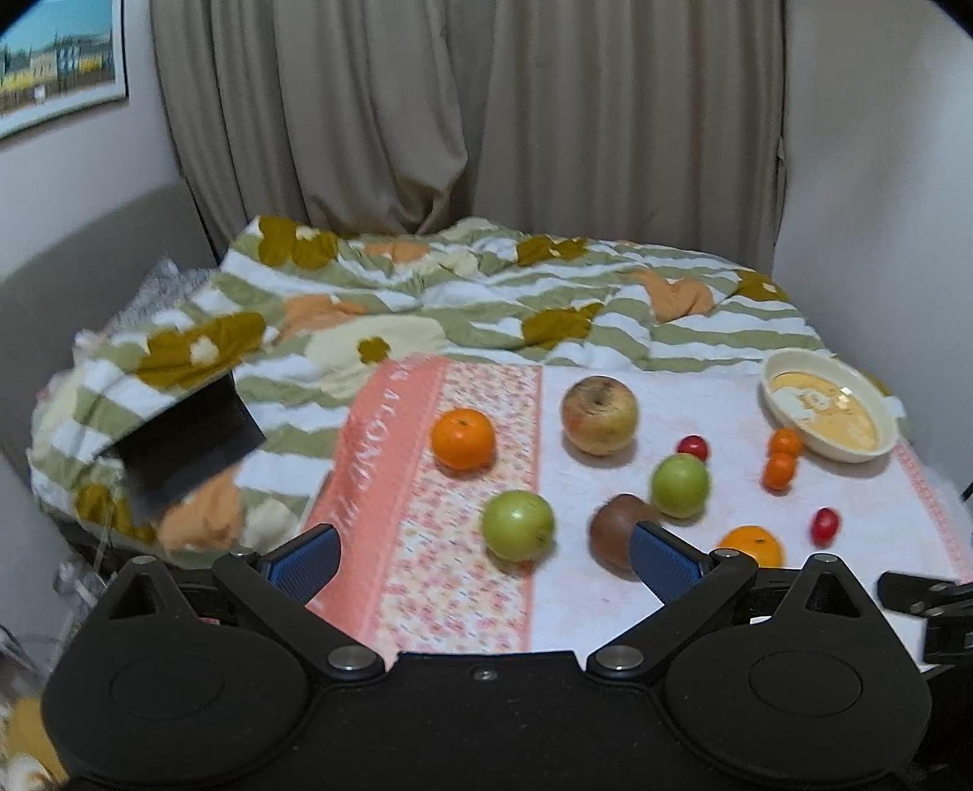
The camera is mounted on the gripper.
To move the orange at pixel (461, 437) onto the spot of the green apple at pixel (680, 482) by the shortest path, which way does it go in the image, right or left?
A. right B. left
A.
To find the green apple at pixel (680, 482) in the image after spotting the orange at pixel (461, 437), should I look right or left?
A. right B. left
A.
